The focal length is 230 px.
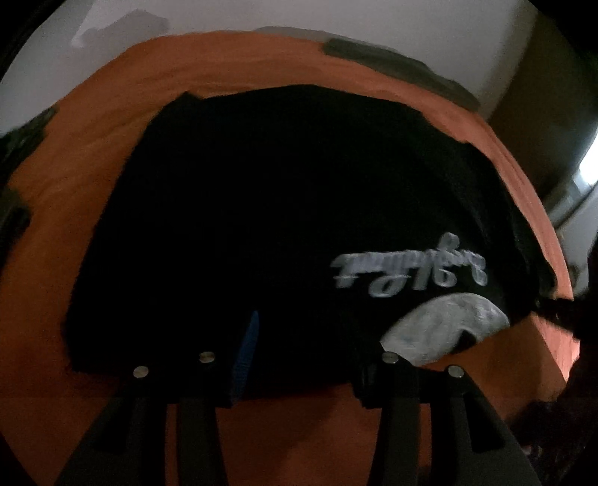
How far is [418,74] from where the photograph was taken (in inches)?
19.78

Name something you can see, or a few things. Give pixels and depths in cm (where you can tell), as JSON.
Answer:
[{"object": "orange cover", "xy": [93, 179]}, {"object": "black garment", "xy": [269, 224], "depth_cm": 13.6}, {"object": "white wall", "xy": [261, 14]}]

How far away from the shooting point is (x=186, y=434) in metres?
0.041
